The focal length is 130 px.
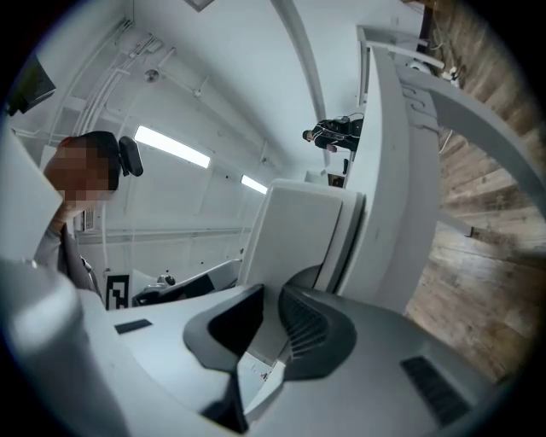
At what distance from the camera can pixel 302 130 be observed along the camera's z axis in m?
2.541

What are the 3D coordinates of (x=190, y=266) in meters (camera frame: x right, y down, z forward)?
(-2.196, 1.206, 2.959)

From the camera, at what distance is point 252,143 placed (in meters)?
3.079

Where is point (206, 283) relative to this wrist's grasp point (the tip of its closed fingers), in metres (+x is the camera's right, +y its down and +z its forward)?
(-0.066, 0.015, 0.017)

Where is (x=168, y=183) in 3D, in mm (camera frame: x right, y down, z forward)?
(-1961, -690, 1962)

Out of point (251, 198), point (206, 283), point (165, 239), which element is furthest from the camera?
point (251, 198)

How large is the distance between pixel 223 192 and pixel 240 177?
641 millimetres

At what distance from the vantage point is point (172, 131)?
159.1 centimetres

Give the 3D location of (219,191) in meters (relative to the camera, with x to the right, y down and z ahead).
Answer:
(-1.357, -0.734, 3.044)

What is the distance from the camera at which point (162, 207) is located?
1.987 meters

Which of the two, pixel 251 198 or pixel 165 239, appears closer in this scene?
pixel 165 239

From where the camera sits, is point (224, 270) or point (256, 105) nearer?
point (224, 270)

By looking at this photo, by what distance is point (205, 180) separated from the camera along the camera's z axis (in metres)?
2.609

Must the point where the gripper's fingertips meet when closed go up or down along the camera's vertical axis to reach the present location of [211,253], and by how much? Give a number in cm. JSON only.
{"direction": "down", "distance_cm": 87.8}

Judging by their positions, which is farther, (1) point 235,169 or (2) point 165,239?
(1) point 235,169

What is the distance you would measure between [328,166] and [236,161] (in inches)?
111.96

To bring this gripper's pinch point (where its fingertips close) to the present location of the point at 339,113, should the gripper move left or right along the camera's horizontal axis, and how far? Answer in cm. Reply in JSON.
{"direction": "right", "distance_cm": 118.8}

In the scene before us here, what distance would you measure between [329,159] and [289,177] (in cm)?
167.3

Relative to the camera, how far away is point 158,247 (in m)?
2.111

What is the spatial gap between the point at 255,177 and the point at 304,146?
5.531ft

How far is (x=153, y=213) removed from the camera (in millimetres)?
1868

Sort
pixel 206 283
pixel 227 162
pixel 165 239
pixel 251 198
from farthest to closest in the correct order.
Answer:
pixel 251 198 > pixel 227 162 > pixel 165 239 > pixel 206 283

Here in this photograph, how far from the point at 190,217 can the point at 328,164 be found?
4.105 m

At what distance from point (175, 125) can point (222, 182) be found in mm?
1619

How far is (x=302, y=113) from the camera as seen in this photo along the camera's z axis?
6.629ft

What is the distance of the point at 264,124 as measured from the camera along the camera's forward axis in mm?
2643

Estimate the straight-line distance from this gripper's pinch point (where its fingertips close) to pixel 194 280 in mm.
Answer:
81
